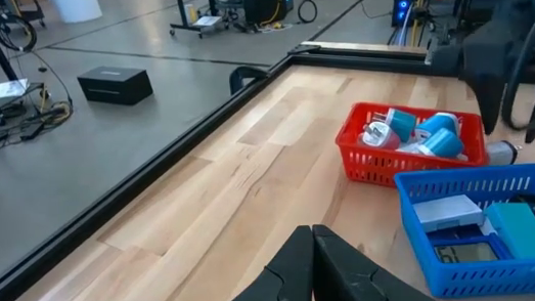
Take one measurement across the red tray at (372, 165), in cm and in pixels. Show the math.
Actual span ≈ 15.8 cm
Edge pixels: (335, 140), (485, 154)
Span in the image = √((485 − 335)² + (154 − 140)²) = 151 px
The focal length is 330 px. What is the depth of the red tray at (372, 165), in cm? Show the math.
Distance from the camera = focal length × actual span / span in the image = 330 × 15.8 / 151 = 34.5 cm
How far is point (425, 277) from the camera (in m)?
0.285
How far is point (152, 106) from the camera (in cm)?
263.7
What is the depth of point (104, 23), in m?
4.833
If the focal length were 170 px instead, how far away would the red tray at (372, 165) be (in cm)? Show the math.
Distance from the camera = focal length × actual span / span in the image = 170 × 15.8 / 151 = 17.8 cm
